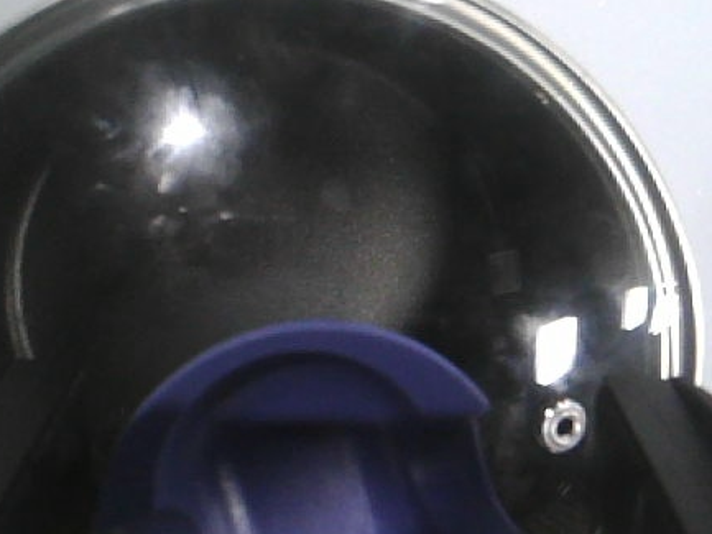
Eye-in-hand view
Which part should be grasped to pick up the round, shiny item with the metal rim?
The blue handle in its middle
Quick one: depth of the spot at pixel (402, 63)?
17.9 cm
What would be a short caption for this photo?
Glass pot lid seen from above
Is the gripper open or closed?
It looks open
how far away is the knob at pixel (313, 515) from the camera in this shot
11.0 cm
